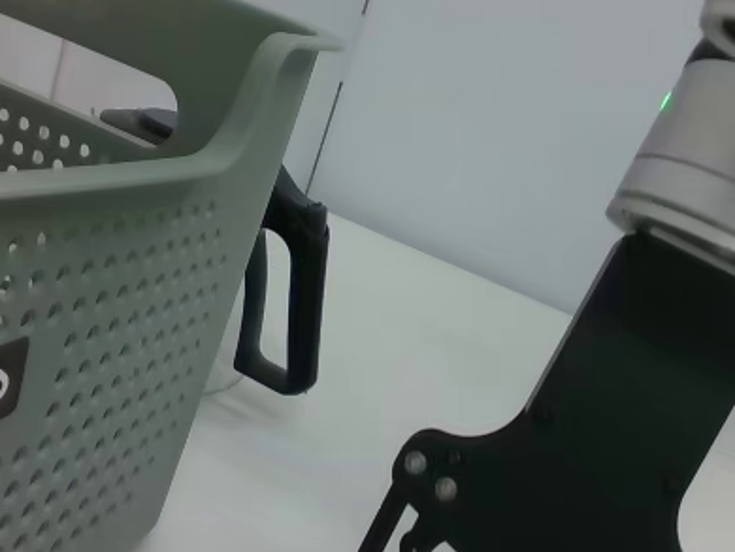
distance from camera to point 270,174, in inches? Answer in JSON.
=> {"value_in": 14.6}
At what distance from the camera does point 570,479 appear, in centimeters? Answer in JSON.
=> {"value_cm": 28.0}
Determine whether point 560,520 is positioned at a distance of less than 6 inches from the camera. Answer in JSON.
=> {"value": false}
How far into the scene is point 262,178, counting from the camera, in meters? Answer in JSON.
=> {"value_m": 0.365}
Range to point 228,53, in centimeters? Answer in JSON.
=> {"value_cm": 41.1}
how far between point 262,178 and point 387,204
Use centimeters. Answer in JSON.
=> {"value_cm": 65.4}
